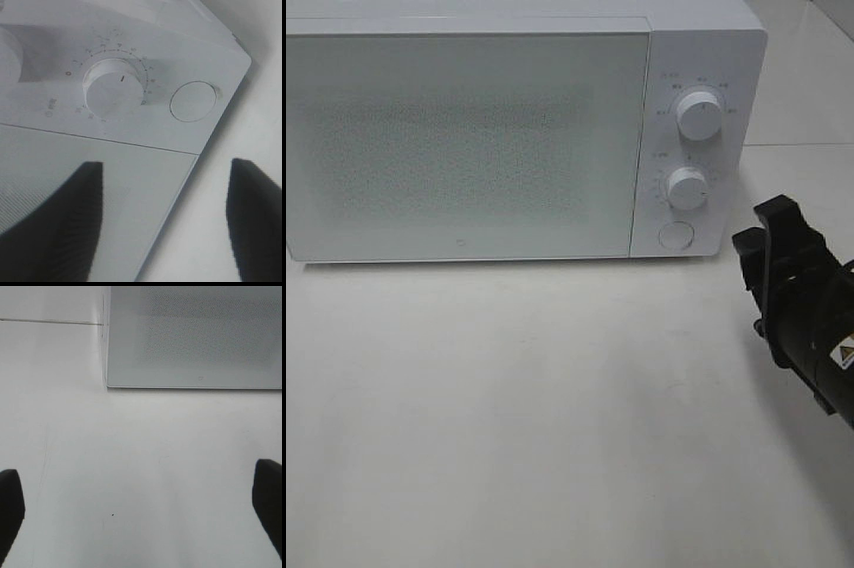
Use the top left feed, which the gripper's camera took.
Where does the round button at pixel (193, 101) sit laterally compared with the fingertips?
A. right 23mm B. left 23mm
A
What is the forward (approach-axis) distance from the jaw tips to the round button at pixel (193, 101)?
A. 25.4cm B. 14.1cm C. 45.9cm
B
